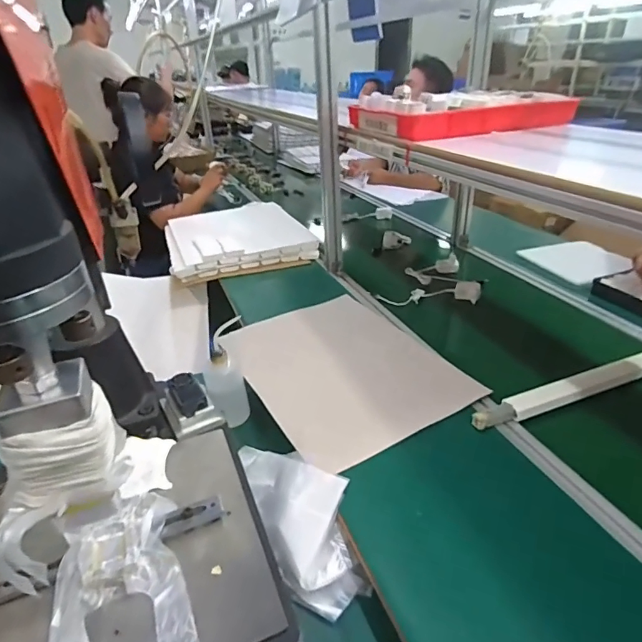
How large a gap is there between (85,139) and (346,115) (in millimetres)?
689

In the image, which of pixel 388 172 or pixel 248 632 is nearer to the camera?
pixel 248 632

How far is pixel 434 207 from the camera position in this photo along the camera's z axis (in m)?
1.839

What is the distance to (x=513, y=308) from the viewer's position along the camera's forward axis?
4.454ft

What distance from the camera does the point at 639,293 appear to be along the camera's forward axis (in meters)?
1.041

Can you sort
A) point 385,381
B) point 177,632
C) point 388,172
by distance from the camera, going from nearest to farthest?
point 177,632
point 385,381
point 388,172

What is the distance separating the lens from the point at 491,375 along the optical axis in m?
1.412

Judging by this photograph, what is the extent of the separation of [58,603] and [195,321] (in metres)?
0.929

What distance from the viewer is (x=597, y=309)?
1.121 meters

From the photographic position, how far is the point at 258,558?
577 millimetres

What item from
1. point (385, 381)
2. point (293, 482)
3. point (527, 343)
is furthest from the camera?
point (527, 343)

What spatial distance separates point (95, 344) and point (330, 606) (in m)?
0.515

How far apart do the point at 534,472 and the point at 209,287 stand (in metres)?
1.051

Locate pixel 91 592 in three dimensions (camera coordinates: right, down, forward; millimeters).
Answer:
(-269, 319, 531)

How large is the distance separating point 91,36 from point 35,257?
2.166 meters

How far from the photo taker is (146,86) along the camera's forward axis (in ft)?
5.644

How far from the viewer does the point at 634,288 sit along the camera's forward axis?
1048 mm

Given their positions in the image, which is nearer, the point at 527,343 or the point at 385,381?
the point at 385,381

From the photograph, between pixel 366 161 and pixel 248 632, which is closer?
pixel 248 632

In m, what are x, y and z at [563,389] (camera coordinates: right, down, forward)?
(0.417, 0.117, 0.777)

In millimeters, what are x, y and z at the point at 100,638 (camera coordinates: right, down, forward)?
(-244, 350, 499)

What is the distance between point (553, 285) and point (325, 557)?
39.25 inches

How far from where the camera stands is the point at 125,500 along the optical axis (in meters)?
0.637
